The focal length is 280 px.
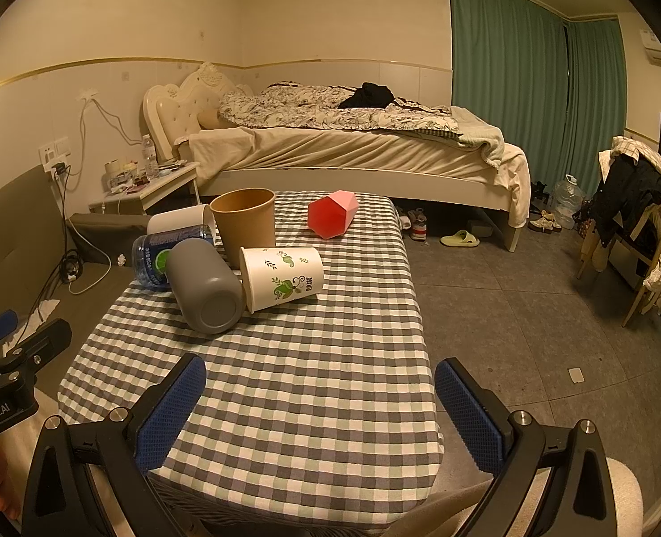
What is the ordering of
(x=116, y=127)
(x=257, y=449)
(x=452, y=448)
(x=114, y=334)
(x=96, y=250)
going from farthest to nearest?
(x=116, y=127) > (x=96, y=250) > (x=452, y=448) > (x=114, y=334) > (x=257, y=449)

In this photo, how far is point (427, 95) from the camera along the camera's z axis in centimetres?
220.7

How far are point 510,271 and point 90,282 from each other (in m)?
1.835

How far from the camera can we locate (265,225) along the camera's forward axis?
1.117 feet

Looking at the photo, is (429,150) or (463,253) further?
(463,253)

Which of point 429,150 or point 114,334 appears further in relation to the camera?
point 429,150

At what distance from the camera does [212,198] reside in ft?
4.730

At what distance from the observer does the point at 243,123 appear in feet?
4.479

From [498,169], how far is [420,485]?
1425 mm

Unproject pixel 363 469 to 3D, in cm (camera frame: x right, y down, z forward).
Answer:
(2.4, 14.1, 15.6)

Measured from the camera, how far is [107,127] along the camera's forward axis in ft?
2.901

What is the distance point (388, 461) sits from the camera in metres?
0.160

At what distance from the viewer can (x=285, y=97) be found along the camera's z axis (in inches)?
64.62

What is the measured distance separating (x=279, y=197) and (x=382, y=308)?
0.380 meters

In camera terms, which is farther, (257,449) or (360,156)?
(360,156)

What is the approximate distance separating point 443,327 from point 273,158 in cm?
108.8

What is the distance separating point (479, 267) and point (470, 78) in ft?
7.129

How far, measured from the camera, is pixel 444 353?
33.41 inches

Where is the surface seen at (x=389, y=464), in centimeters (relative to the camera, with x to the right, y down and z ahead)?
(4.4, 14.0, 15.8)

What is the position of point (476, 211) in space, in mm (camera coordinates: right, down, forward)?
(1052, -418, 1759)

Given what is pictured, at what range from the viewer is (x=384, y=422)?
187mm

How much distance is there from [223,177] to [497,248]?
1606 mm

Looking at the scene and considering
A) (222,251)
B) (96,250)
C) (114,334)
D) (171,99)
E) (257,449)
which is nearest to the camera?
(257,449)
